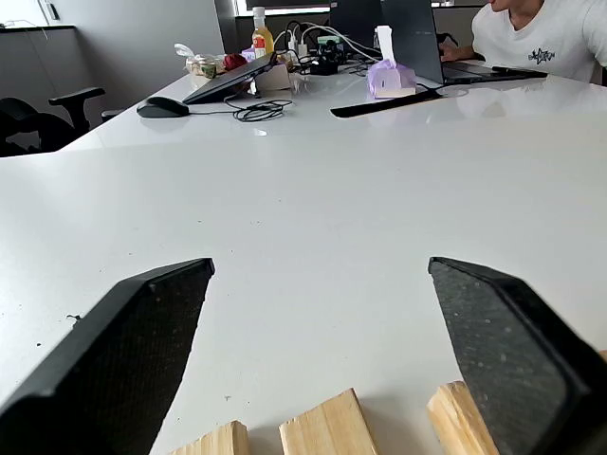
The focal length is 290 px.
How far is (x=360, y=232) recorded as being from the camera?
253 millimetres

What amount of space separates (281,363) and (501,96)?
28.85 inches

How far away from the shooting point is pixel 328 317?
183mm

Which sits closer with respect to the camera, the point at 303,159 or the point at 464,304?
the point at 464,304

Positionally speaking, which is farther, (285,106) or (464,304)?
(285,106)

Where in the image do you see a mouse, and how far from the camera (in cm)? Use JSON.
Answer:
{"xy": [162, 106], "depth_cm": 58.6}

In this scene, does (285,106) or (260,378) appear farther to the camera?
(285,106)

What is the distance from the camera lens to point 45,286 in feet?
0.697

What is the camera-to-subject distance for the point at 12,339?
0.577 ft

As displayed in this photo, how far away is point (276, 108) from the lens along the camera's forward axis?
61.3 cm

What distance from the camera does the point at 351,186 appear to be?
0.323 m

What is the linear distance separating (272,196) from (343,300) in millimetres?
162

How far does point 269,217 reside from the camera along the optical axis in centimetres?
27.8

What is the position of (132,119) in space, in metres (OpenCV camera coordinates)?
(-0.376, -0.263, 0.600)

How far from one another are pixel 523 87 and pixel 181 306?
898mm

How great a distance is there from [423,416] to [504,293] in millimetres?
101

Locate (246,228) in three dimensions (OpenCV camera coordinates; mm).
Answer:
(-62, -16, 264)

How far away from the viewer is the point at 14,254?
9.61 inches
